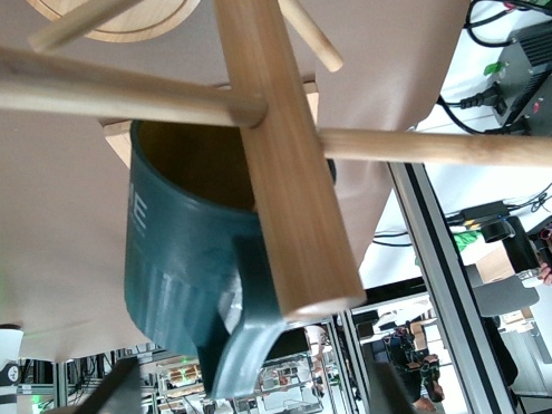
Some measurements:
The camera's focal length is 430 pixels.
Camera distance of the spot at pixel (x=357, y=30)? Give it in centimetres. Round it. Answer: 43 centimetres
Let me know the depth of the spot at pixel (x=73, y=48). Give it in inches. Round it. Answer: 15 inches
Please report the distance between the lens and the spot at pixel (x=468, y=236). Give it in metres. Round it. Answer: 1.27 metres
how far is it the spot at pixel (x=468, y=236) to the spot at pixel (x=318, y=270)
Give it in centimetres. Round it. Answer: 129 centimetres
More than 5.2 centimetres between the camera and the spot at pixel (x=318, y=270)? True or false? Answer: True
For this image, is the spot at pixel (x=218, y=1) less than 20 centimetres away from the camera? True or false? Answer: True
